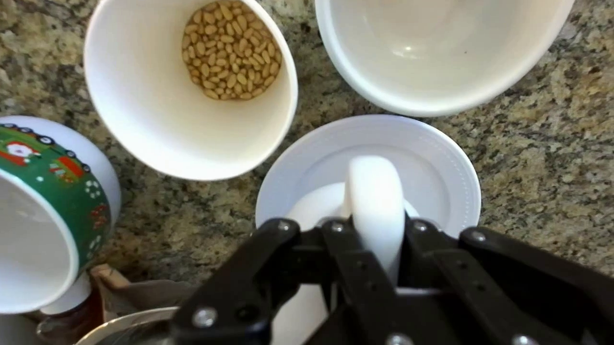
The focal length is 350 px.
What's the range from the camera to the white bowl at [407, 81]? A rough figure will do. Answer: It's roughly 22 centimeters from the lens.
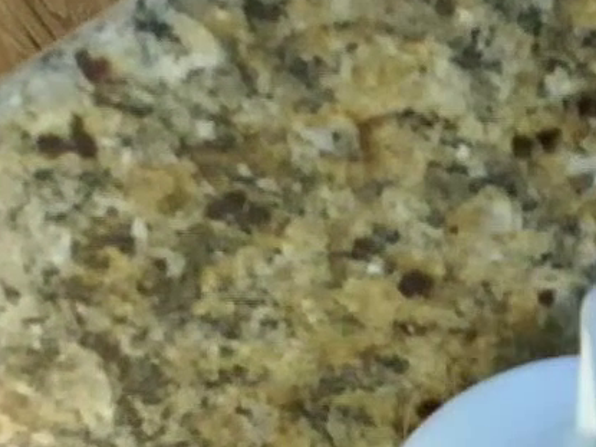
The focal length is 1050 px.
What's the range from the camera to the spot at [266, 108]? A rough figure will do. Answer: It's roughly 21 centimeters from the lens.
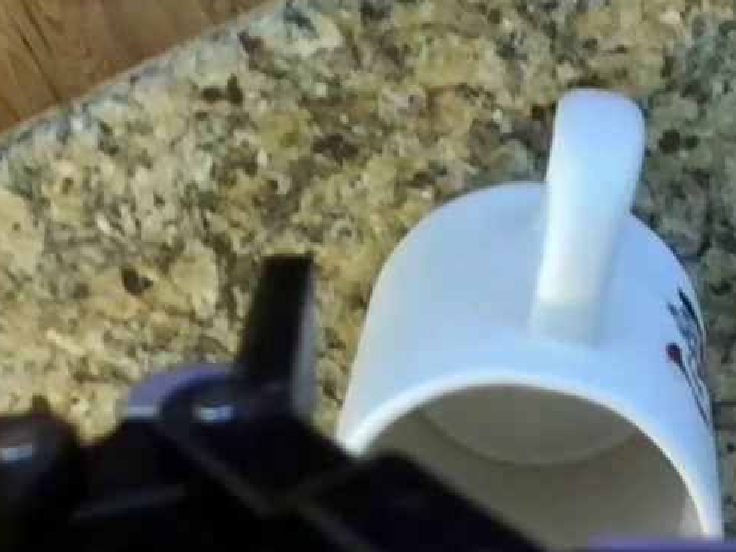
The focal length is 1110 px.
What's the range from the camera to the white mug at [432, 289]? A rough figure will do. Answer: It's roughly 27 centimeters from the lens.
